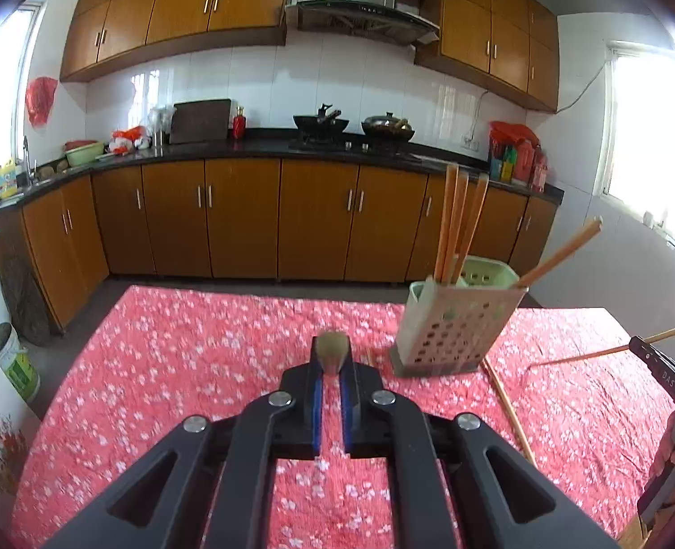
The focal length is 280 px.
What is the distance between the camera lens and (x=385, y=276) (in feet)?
5.332

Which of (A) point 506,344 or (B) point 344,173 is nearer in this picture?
(A) point 506,344

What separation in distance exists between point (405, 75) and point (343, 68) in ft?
1.394

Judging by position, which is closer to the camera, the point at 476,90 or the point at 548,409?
the point at 548,409

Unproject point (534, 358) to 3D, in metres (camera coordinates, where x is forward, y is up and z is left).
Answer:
(0.360, -0.138, -0.331)

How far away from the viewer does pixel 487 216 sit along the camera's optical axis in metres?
1.478

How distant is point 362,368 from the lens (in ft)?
0.313

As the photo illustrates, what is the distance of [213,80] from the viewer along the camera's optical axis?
1.344 meters

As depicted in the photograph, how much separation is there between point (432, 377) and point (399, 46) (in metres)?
2.013

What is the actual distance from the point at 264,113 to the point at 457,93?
1.386 meters

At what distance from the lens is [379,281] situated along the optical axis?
5.376 feet

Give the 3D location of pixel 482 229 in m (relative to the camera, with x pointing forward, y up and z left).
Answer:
(1.522, 0.283, -0.899)

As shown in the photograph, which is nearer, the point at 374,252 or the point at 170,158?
the point at 170,158

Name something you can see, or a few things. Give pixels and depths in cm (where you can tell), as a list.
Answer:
- range hood [368, 12]
- chopstick holder [455, 325]: 27.7 cm
- table [175, 357]: 28.9 cm
- black counter [251, 147]: 123.0 cm

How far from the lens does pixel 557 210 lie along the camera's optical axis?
59.47 inches

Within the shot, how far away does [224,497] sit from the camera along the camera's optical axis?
40 mm

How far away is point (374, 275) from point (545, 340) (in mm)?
1228

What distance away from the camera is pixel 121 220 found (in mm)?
1181
